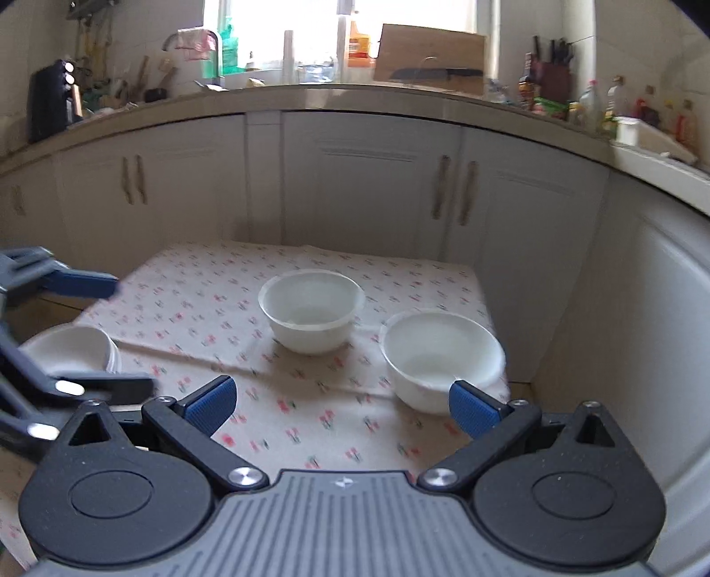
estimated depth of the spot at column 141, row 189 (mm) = 767
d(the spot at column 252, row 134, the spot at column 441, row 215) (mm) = 460
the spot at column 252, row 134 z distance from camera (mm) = 652
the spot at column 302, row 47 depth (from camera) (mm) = 905
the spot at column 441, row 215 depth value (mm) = 689
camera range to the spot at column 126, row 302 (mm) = 421
